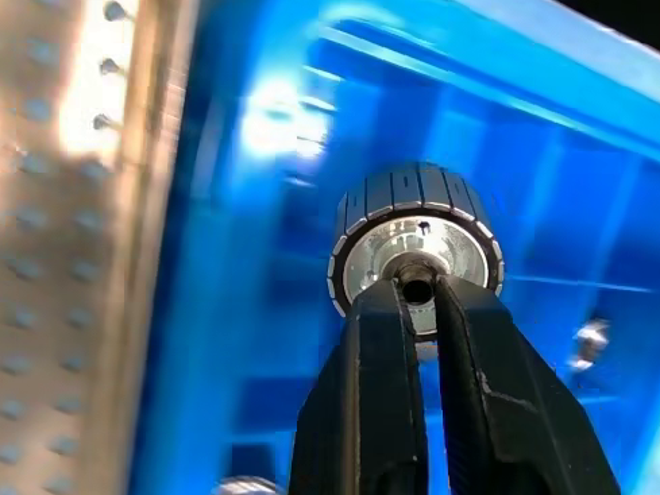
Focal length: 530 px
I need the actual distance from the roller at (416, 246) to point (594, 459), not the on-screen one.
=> approx. 5.6 cm
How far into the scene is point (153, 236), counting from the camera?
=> approx. 15.7 cm
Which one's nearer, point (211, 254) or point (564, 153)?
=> point (211, 254)
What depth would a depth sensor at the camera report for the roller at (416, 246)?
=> approx. 10.9 cm
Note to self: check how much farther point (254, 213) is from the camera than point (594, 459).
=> approx. 6.4 cm
